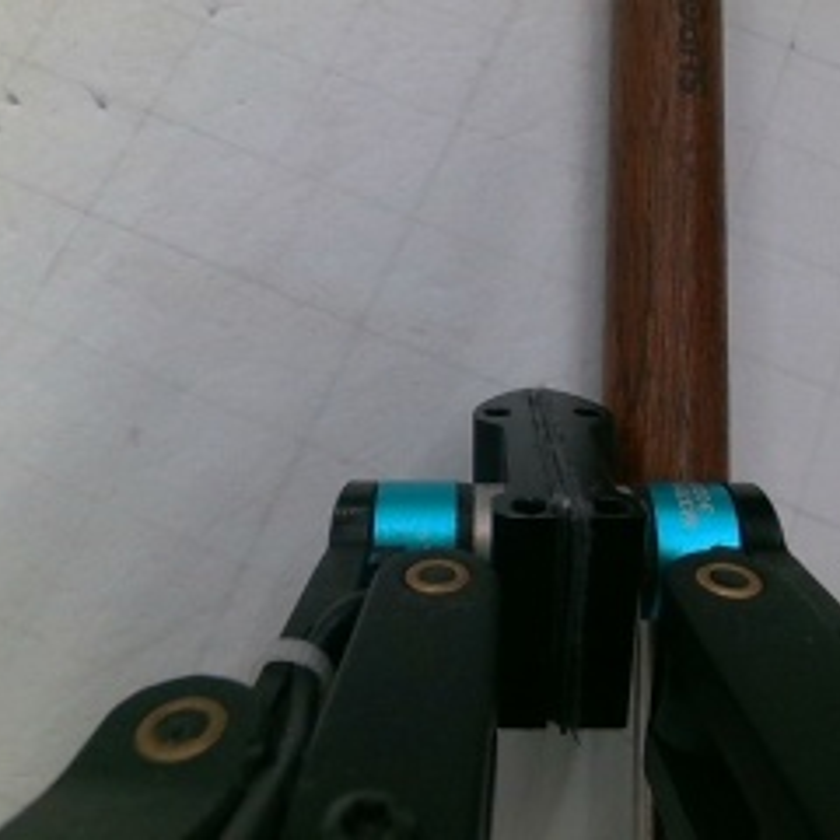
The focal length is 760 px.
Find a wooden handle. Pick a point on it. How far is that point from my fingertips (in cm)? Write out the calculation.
Where the fingertips would meet: at (527, 470), depth ≈ 11.4 cm
Wooden handle: at (666, 365), depth ≈ 9.1 cm
Ahead = object depth - fingertip depth = 9.1 - 11.4 = -2.3 cm
Right of the fingertips ≈ 1.5 cm
Down from the fingertips ≈ -1.4 cm
Distance = √(ahead² + right² + down²) = √((-2.3)² + 1.5² + (-1.4)²) = 3.1 cm
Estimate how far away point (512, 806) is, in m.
0.093
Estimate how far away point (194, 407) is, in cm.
11.2
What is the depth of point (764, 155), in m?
0.127
